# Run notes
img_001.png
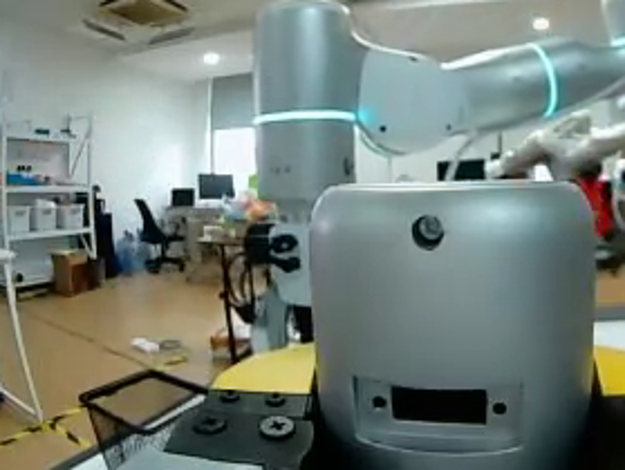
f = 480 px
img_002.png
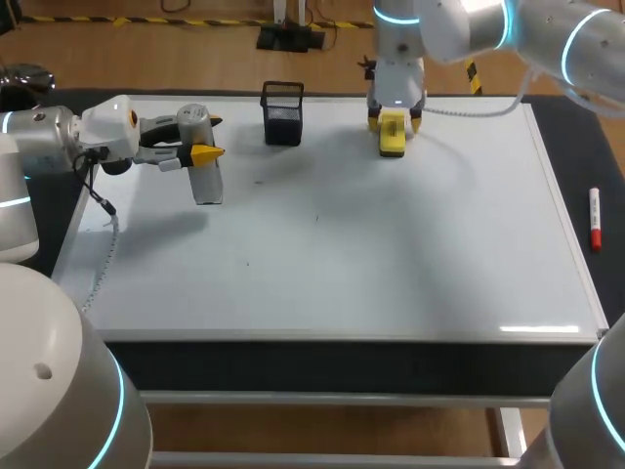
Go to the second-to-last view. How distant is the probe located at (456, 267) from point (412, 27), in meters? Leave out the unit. 4.74
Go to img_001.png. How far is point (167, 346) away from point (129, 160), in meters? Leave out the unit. 3.26
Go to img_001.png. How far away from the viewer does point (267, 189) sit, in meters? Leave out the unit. 0.44
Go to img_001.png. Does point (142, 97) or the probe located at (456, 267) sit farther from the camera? point (142, 97)
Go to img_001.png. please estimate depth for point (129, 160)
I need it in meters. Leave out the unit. 5.53
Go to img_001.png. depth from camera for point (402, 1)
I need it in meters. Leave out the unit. 3.73
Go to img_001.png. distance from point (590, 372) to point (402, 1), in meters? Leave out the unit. 4.24
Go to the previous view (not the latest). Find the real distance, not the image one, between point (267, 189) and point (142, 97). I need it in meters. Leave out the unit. 5.84
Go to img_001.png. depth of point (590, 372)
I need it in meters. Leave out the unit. 0.08
